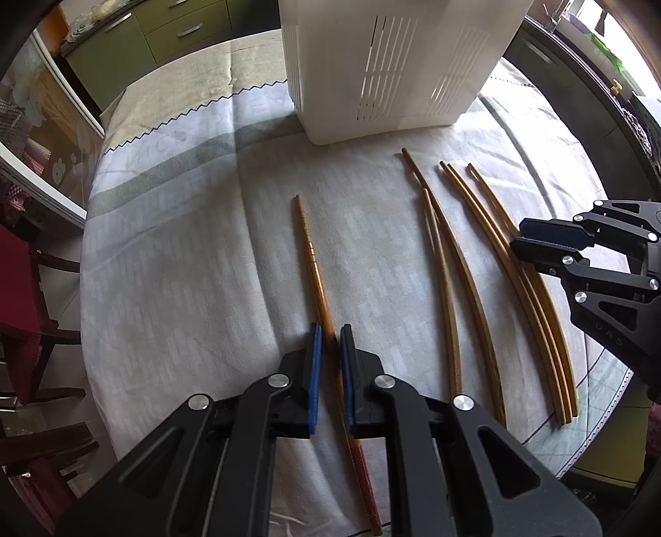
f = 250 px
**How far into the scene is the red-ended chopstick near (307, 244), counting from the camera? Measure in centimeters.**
13.8 cm.

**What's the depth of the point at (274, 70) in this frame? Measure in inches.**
7.0 in.

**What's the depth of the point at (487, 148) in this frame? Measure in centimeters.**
16.6 cm.

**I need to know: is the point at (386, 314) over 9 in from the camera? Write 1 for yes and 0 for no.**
0

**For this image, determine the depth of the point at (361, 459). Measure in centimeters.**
11.0 cm.

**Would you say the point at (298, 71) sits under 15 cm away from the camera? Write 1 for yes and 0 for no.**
1

